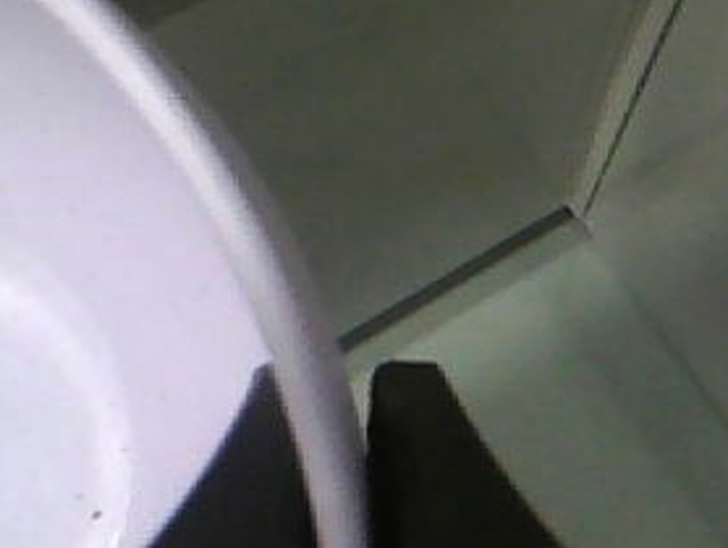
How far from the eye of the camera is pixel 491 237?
1.126 m

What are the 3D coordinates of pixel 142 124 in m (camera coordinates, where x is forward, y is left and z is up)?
(0.138, 0.024, 0.016)

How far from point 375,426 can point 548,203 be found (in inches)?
40.95

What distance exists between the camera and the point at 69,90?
14.1cm

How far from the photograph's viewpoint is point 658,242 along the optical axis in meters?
1.019

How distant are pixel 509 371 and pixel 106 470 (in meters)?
1.120

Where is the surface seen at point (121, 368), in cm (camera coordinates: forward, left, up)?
(15.8, 2.9, -1.1)

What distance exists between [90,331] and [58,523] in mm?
24

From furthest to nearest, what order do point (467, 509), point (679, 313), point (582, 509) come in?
point (582, 509)
point (679, 313)
point (467, 509)

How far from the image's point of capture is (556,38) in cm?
79.5

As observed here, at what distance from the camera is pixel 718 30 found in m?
0.763

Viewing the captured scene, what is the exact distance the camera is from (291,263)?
0.354 feet

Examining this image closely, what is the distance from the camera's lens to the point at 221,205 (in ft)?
0.328

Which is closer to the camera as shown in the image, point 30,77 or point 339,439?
point 339,439

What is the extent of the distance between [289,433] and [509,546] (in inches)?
0.85

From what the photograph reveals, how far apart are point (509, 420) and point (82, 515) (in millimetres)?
1105

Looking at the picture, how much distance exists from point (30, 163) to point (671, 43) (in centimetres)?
71.9

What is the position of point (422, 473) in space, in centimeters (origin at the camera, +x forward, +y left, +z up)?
(9.6, -0.4, -1.4)

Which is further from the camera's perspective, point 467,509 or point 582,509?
point 582,509

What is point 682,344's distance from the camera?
1.095m

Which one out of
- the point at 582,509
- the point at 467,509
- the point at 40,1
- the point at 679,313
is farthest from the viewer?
the point at 582,509

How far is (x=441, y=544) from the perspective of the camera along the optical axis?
0.288 feet
